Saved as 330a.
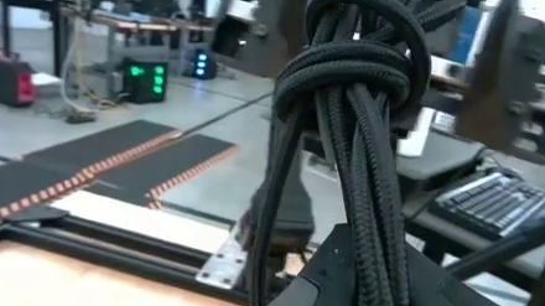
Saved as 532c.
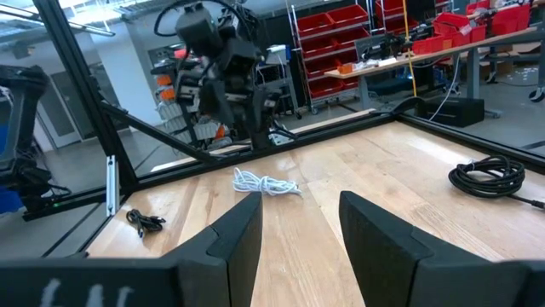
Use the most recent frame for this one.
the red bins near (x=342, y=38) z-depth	11.8 feet.
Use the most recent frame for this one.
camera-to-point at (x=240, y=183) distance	1.8 feet.
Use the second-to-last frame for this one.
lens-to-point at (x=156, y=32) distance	17.1 feet.
